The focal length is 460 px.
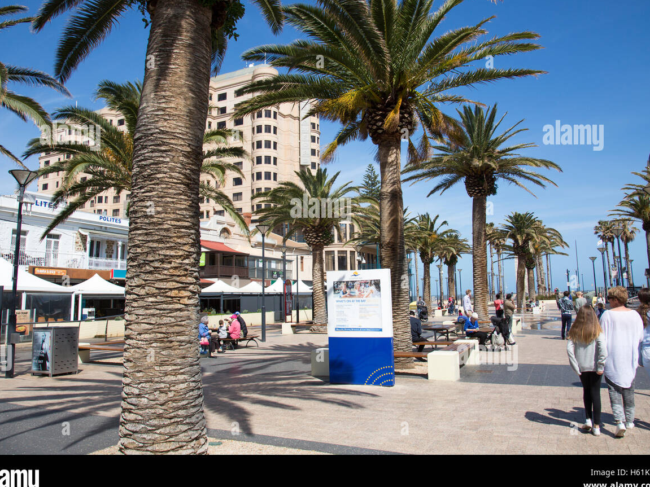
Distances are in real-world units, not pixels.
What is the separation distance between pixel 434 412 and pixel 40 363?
991 cm

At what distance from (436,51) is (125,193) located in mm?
72886

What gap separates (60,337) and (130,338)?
853 cm

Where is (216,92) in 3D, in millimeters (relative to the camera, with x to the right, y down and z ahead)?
(-17339, -24210, 73487)

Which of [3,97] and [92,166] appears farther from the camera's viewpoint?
[92,166]

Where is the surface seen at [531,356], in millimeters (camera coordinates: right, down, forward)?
(5921, 3258, 13420)

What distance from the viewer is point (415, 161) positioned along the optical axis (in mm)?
15513

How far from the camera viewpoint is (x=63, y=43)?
8.72 m

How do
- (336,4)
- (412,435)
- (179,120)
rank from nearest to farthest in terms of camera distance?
(179,120)
(412,435)
(336,4)

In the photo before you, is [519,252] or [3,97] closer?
[3,97]

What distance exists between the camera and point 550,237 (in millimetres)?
48055

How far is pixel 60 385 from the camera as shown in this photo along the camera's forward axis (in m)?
10.2

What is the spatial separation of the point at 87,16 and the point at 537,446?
984cm

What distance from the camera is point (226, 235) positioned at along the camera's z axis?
152 feet

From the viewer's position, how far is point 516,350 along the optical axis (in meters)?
15.1

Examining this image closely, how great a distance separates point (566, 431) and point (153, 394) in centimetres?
501

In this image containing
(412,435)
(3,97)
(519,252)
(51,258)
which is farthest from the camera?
(519,252)

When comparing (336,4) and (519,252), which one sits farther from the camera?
(519,252)

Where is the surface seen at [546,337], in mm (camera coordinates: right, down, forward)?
(9232, 3919, 19424)

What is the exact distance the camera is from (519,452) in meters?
5.14

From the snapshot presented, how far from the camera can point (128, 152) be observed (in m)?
16.6

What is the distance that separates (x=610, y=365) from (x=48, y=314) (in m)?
27.6

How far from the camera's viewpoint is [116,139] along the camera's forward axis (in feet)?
53.0
